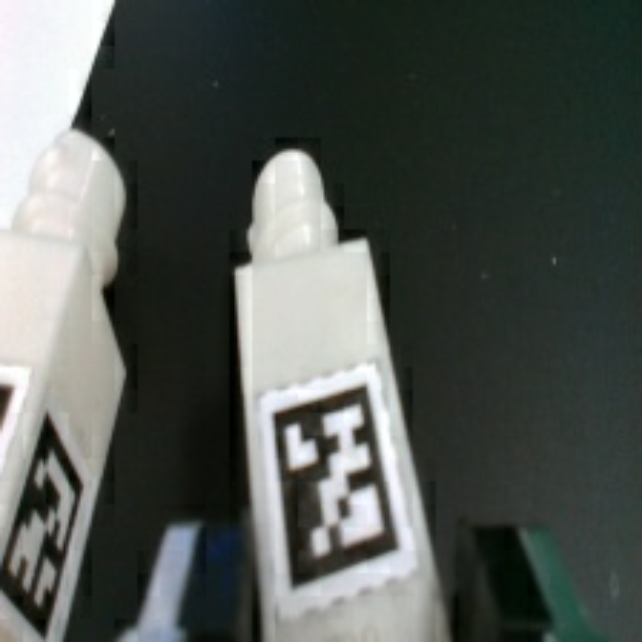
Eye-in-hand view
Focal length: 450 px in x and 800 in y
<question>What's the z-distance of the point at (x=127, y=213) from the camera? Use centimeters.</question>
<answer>14.5 cm</answer>
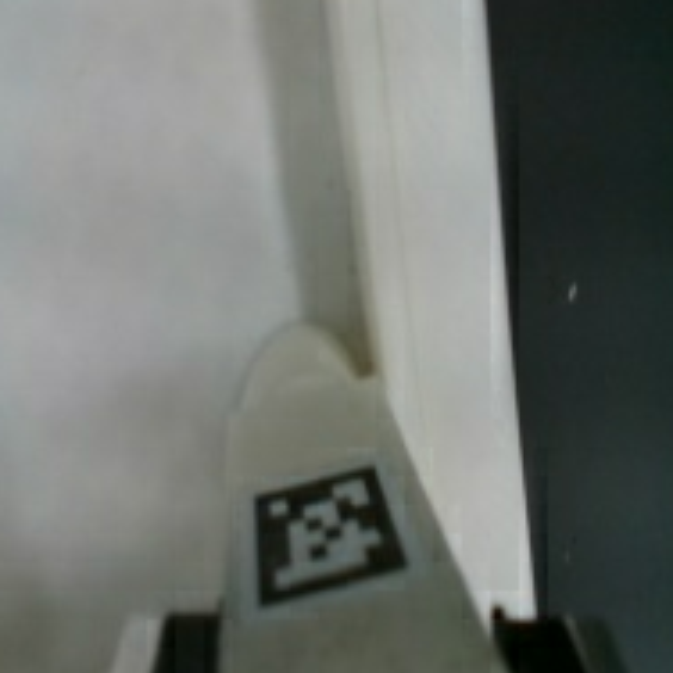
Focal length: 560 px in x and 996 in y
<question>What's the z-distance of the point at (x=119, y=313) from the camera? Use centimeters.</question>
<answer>13.5 cm</answer>
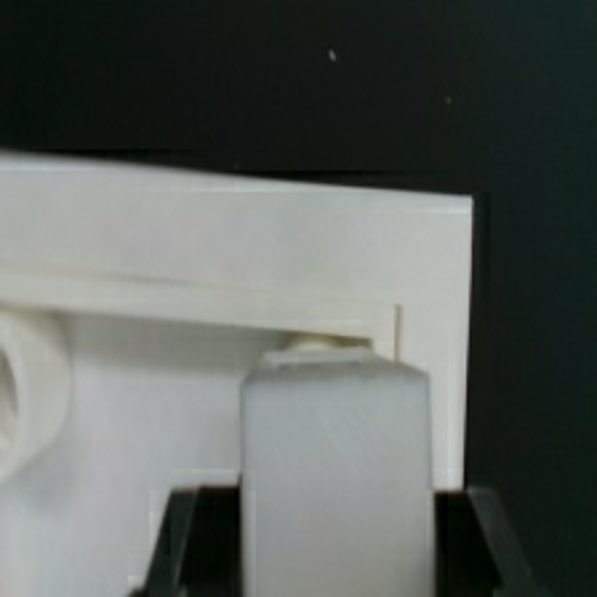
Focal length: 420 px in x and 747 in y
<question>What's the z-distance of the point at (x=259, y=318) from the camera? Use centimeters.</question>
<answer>13.5 cm</answer>
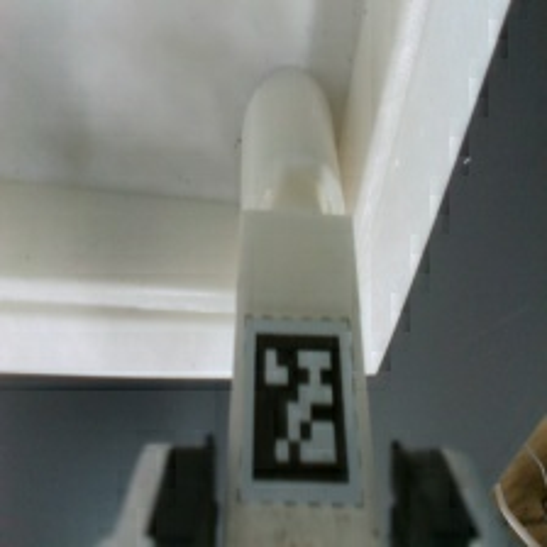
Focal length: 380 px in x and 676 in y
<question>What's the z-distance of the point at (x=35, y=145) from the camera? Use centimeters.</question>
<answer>13.4 cm</answer>
